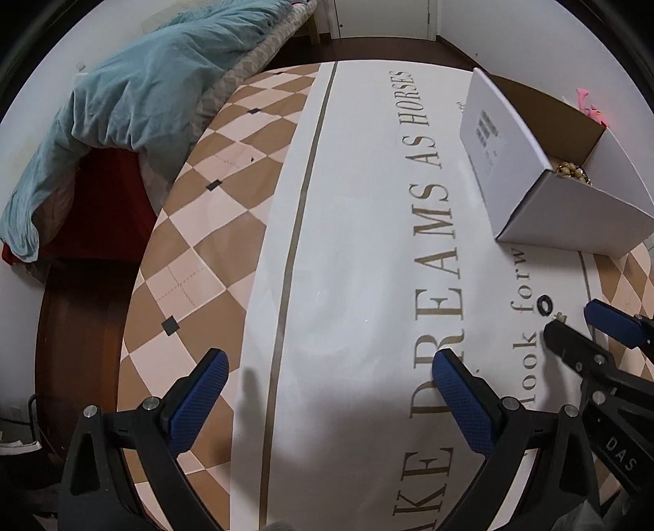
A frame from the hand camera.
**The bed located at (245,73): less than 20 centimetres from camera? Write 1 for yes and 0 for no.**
0

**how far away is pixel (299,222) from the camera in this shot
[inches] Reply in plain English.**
Pixel (299,222) is at a depth of 6.4 inches.

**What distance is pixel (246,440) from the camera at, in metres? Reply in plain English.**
The range from the camera to pixel (246,440) is 0.115 metres.

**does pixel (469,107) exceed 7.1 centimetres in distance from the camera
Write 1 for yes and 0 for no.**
1

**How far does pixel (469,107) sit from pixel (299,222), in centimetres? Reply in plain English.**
The distance of pixel (299,222) from pixel (469,107) is about 16.6 centimetres.

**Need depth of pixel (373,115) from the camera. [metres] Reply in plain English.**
In camera coordinates, pixel (373,115) has a depth of 0.199 metres.

